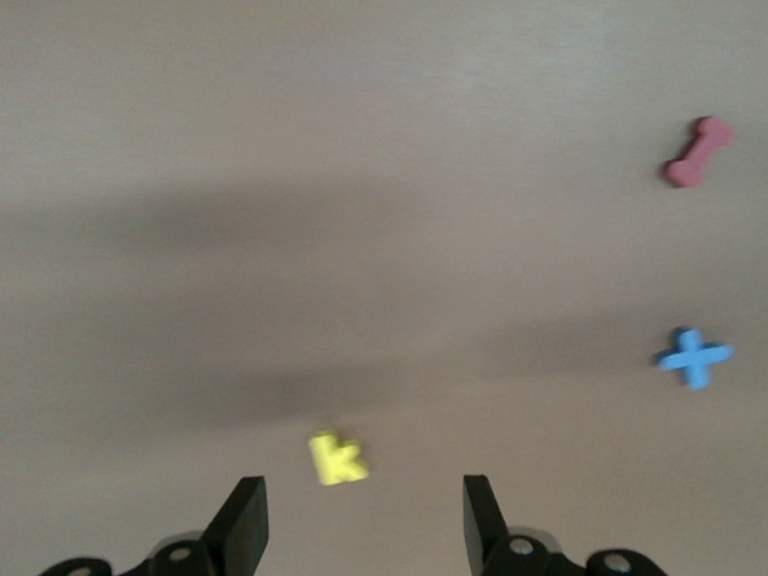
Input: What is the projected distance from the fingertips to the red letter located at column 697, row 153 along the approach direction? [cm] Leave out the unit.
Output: 10.1
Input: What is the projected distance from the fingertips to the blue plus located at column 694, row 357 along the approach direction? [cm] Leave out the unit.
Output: 12.2
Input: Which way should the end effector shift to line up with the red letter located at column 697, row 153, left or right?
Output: right
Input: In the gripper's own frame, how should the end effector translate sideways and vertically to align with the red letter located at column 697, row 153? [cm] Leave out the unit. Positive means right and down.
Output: 16.3, -12.9
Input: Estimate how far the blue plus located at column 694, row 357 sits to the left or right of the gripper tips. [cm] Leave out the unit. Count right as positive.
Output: 18.2
